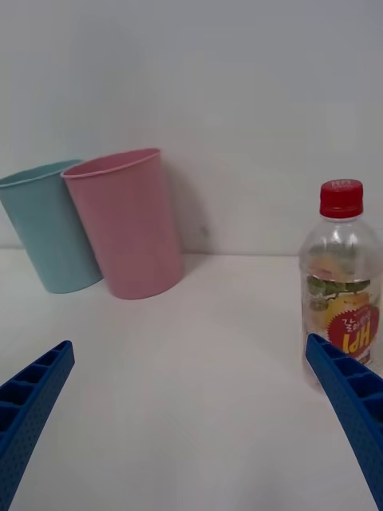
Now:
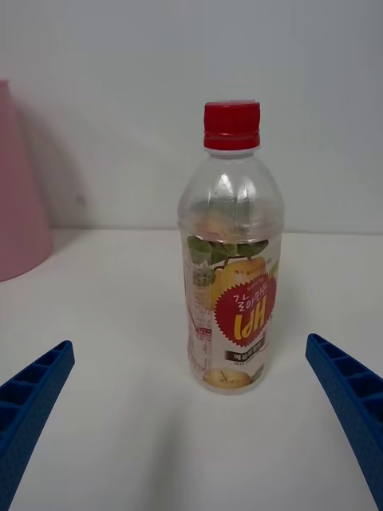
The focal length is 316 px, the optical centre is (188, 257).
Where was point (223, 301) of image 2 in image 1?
[334, 323]
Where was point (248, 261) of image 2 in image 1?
[354, 295]
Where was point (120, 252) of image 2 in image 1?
[239, 275]
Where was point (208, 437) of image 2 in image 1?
[320, 428]
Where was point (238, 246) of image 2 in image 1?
[346, 284]
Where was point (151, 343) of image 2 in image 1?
[270, 352]
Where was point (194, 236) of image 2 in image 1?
[312, 276]
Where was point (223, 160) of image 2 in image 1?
[334, 223]
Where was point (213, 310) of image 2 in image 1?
[326, 329]
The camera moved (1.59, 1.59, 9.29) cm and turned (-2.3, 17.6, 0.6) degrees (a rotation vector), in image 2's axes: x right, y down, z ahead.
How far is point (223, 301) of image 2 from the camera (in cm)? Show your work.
Same point in image 1: (334, 323)
Lens distortion: small
Without the rotation = (334, 323) rotated by (2.3, -17.6, -0.6) degrees = (228, 304)
Parallax in x = 228 - 223 = 5 px, too small to triangulate
Depth ≈ 20.2 cm
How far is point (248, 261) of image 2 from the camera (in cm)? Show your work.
Same point in image 1: (354, 295)
Lens distortion: small
Without the rotation = (354, 295) rotated by (2.3, -17.6, -0.6) degrees = (244, 278)
Parallax in y = 278 - 261 = 17 px
Pixels from centre = 278 - 257 = 21 px
Depth = (focal length · move down - pixels from centre · move ahead) / parallax = (316 · 1.59 - 21 · 9.29) / 17 = (502.44 - 195.09) / 17 = 307.35 / 17 = 18.1 cm
